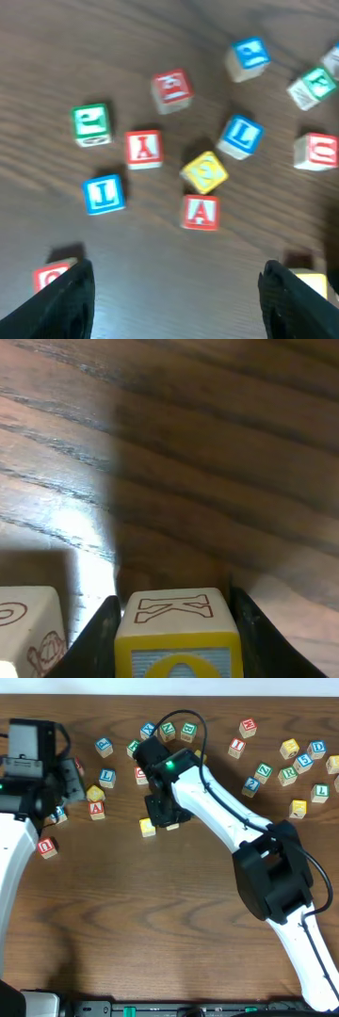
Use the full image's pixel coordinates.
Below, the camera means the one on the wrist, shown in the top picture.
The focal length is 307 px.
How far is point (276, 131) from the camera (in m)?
0.326
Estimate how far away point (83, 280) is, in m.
0.085
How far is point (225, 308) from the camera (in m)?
0.292
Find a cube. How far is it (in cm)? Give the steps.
Pixel: (200, 212)
Edge pixels: (199, 230), (202, 196)
Size in the image = √((202 - 199)² + (230 - 196)²) = 34 px
Real size ≈ 3.0 cm
Depth = focal length · real size / size in the image = 307 · 3.0 / 34 = 27.1 cm
